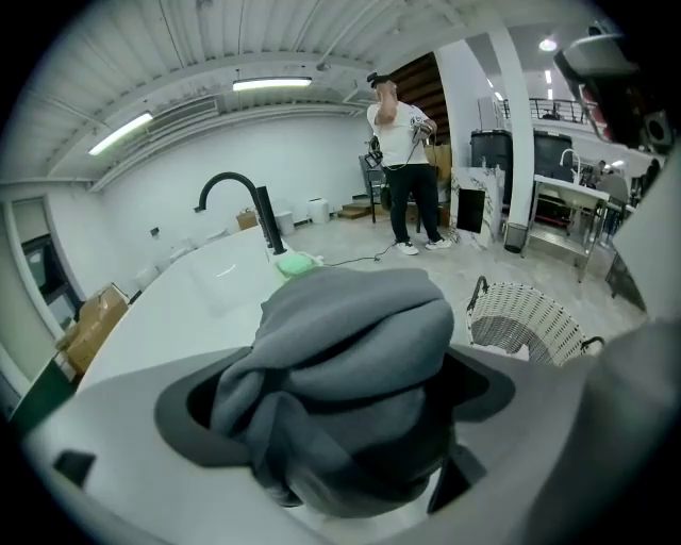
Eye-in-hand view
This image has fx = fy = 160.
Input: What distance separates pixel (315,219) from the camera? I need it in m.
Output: 3.441
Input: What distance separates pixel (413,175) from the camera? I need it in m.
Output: 1.138
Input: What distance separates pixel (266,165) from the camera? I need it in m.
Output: 2.801
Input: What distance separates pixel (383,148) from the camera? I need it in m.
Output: 1.115
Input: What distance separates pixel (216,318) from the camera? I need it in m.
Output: 0.939
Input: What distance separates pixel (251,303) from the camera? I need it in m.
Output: 1.016
